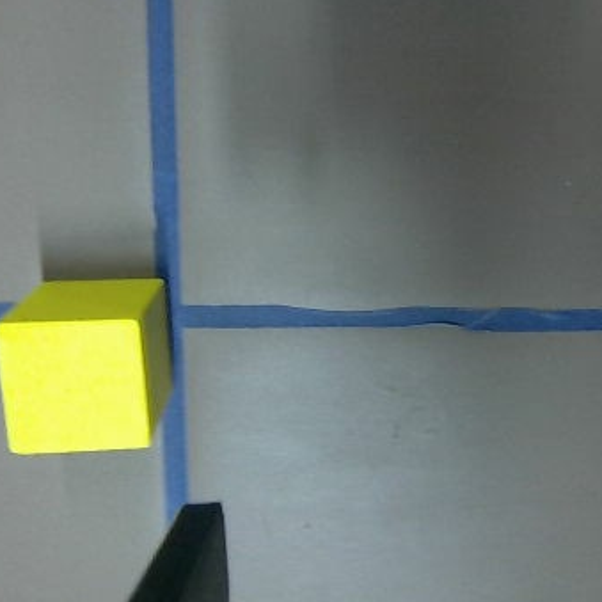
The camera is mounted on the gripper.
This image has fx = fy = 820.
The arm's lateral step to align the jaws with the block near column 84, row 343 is 0.129 meters to the left.
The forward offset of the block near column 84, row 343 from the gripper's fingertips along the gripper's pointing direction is 0.138 meters.
